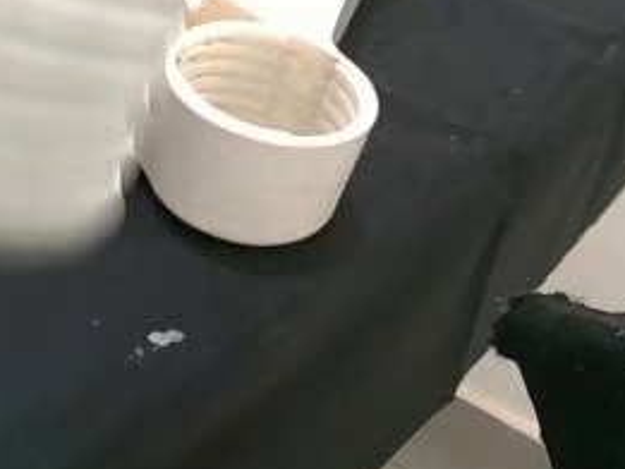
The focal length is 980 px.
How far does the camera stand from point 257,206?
0.874 feet

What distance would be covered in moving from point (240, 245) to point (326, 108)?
0.046 metres

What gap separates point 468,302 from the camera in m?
0.323

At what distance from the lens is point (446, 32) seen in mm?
399

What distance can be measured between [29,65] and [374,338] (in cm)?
16.8

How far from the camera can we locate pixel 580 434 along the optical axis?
0.312 ft

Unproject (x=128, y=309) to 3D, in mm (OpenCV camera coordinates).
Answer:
(-47, 20, 247)

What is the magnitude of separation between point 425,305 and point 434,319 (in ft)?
0.037

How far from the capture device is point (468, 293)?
32.0 cm

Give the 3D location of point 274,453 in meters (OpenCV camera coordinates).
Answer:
(-0.010, 0.055, 0.248)

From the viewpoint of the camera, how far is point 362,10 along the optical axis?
394mm

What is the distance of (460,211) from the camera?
0.314m

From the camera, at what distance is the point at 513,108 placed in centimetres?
36.5

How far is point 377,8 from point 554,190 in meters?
0.103

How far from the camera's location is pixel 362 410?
28.4cm

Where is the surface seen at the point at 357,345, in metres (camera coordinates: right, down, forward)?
(0.011, 0.030, 0.268)
